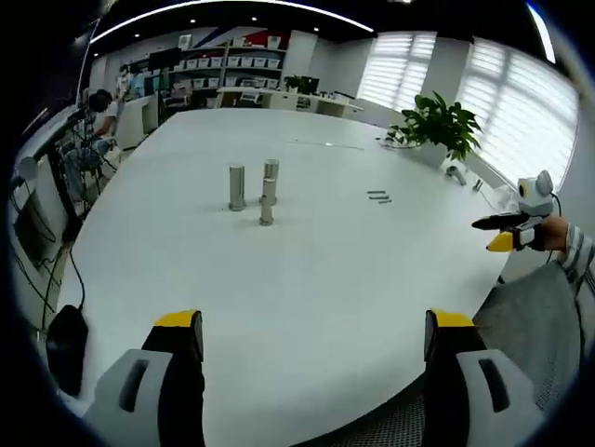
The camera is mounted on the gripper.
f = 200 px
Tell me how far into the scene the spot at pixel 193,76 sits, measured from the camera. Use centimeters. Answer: 307.8 centimeters
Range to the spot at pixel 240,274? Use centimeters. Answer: 18.9 centimeters
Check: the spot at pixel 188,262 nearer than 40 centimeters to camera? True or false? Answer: true
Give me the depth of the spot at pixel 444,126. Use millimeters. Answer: 633 millimeters
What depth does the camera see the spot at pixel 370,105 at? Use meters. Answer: 3.228 meters
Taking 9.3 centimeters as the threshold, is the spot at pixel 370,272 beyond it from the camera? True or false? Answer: true
